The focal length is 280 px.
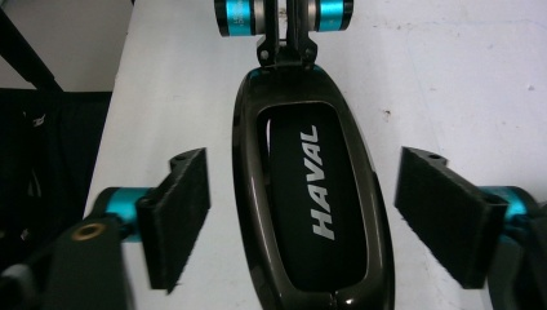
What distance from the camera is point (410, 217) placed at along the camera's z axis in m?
0.095

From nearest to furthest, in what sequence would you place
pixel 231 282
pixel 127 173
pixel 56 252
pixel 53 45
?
pixel 56 252, pixel 231 282, pixel 127 173, pixel 53 45

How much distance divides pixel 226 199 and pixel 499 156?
0.241 metres

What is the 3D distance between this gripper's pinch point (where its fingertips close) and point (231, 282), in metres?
0.126

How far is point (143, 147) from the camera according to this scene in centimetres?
23.9

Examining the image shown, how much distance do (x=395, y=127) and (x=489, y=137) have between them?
0.284ft

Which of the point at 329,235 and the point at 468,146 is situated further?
the point at 468,146

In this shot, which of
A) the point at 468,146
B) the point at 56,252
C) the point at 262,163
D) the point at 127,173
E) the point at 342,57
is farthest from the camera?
the point at 342,57

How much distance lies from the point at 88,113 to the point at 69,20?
1.022 metres

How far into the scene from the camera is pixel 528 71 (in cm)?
28.9

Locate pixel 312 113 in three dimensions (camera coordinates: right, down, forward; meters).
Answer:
(0.012, -0.013, 0.088)

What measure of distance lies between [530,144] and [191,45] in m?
0.336

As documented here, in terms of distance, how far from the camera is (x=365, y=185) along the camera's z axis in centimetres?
7.7

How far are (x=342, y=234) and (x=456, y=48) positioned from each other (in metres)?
0.317

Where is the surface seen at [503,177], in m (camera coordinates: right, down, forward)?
(0.197, 0.020, 0.238)

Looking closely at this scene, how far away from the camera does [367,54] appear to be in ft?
0.953

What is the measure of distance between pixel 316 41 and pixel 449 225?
0.850 ft

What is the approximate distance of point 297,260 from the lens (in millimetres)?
71

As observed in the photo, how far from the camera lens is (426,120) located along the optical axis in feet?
0.851

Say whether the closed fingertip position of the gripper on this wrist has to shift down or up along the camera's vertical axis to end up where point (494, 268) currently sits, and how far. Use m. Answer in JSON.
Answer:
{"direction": "down", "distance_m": 0.021}

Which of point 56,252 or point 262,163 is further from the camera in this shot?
point 262,163

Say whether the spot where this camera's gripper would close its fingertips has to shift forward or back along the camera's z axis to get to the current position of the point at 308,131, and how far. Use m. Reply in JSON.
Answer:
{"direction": "back", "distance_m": 0.027}

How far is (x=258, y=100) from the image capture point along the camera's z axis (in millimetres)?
89

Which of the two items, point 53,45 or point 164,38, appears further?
point 53,45

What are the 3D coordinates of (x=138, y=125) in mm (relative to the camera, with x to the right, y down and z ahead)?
(-119, -25, 247)

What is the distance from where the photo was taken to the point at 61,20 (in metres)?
1.137

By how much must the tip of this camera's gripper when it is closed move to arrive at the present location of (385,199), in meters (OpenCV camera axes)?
(0.082, 0.030, 0.115)
